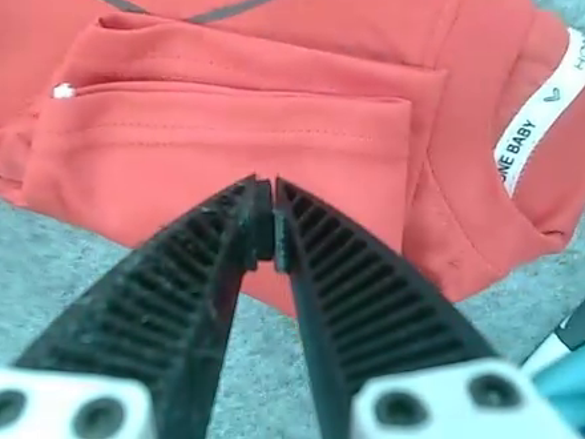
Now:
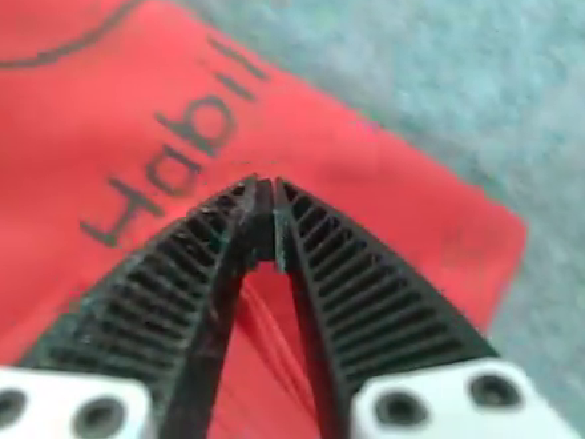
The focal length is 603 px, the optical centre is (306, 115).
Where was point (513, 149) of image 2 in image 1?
out of view
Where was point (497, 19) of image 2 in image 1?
out of view
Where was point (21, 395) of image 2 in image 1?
on the gripper
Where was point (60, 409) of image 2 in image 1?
on the gripper
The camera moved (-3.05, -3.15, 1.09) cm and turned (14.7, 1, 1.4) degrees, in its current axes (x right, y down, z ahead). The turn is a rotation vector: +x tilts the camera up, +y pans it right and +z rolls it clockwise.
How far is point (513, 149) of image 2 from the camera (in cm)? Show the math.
In image 1: out of view, so can't triangulate
Estimated depth ≈ 17.3 cm
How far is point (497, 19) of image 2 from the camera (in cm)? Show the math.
In image 1: out of view, so can't triangulate
Estimated depth ≈ 17.0 cm
